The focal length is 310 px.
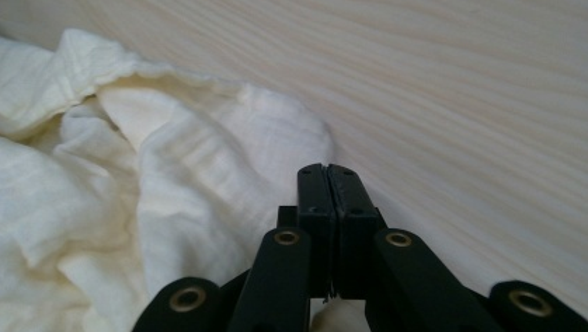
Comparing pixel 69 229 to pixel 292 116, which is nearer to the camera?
pixel 69 229

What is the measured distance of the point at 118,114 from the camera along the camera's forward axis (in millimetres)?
98

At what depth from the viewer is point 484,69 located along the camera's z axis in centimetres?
14.8

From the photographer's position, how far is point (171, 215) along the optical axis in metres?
0.079

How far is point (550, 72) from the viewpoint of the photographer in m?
0.145

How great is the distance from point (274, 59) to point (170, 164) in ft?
0.302

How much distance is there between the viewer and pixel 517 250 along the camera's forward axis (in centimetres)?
10.9

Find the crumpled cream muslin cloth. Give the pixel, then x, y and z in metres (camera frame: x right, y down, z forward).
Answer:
(171,181), at (-0.033, 0.004, 0.083)

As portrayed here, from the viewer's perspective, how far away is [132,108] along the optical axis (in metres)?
0.098

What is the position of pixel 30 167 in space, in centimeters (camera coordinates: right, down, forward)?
(-6.9, 0.0, 7.9)

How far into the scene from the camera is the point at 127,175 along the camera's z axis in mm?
96

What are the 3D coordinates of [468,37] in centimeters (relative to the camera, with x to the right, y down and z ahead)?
(9.1, -6.8, 15.8)

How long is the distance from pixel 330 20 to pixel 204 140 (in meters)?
0.114

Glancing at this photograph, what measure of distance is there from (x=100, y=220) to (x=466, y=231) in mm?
121

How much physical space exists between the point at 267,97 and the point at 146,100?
0.142 ft

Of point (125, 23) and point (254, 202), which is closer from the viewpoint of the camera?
point (254, 202)

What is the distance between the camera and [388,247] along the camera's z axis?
6.5 centimetres

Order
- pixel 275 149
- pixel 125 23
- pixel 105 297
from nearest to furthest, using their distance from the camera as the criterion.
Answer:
pixel 105 297, pixel 275 149, pixel 125 23
